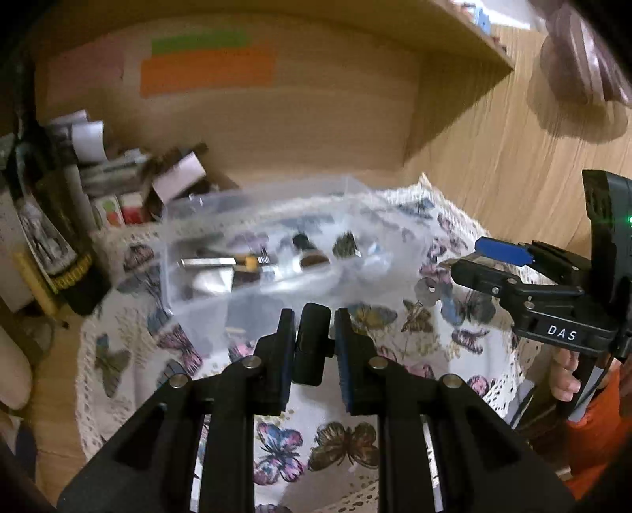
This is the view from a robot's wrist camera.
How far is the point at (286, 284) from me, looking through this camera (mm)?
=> 170 mm
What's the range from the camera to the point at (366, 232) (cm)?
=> 34.0 cm
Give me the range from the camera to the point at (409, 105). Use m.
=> 0.419 m
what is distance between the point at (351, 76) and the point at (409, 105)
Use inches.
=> 6.3 in
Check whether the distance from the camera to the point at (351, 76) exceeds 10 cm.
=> yes
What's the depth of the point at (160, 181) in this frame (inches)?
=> 10.1 in
